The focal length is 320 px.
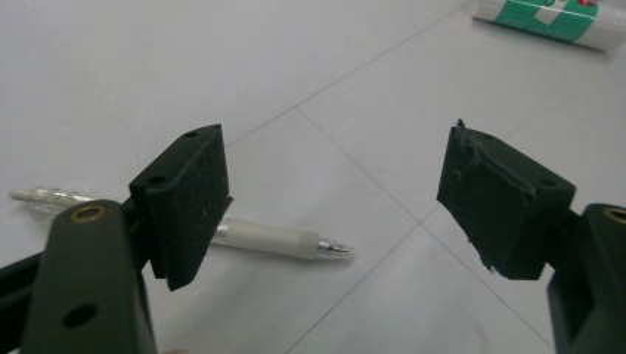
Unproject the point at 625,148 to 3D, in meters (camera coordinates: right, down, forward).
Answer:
(0.182, -0.017, 0.186)

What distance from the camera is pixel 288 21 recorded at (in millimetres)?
223

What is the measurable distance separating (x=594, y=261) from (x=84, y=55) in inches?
9.81

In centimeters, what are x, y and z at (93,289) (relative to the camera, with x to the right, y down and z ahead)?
(-3.7, 1.9, 5.3)

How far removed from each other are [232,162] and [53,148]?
0.291 feet

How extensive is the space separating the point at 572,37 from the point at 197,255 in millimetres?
278

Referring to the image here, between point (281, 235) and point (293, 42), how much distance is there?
0.450 feet

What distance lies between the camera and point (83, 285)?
0.177 feet

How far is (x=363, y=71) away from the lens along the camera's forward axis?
0.665ft

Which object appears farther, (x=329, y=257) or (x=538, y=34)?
(x=538, y=34)

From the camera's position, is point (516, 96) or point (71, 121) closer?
point (71, 121)

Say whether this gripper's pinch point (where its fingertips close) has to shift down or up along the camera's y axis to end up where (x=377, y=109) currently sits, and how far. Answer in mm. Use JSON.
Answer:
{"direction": "up", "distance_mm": 35}

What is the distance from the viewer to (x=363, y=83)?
0.197 m

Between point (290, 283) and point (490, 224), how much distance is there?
0.082m

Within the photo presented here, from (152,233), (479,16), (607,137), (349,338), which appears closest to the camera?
(152,233)

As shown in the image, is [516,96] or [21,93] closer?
[21,93]

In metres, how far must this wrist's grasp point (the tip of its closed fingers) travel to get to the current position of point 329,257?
0.050

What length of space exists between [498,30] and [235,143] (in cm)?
21.1

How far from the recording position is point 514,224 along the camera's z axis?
2.96 inches

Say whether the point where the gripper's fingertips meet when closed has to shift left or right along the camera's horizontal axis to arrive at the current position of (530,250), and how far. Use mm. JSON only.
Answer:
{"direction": "right", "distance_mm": 47}

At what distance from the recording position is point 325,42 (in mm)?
214

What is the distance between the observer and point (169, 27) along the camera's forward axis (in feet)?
0.692

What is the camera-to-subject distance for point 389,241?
147 millimetres

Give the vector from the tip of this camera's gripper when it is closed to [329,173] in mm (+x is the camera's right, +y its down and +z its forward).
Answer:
(4, 3, 55)

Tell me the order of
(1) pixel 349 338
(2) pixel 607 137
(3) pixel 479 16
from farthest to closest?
(3) pixel 479 16
(2) pixel 607 137
(1) pixel 349 338

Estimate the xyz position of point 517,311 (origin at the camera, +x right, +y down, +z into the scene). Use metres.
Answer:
(0.086, 0.057, 0.134)

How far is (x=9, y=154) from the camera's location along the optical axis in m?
0.154
